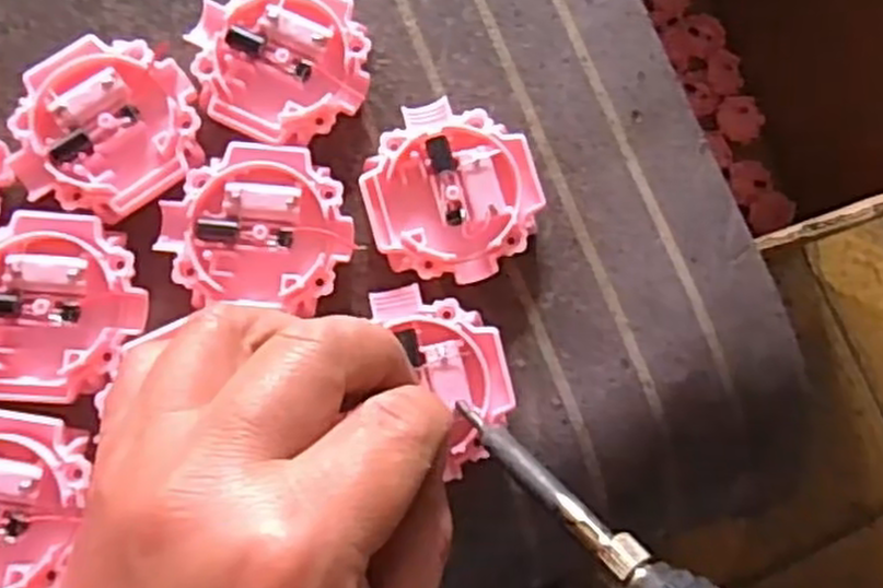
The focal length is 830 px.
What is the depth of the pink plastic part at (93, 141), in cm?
24.9
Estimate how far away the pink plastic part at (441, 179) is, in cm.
25.5
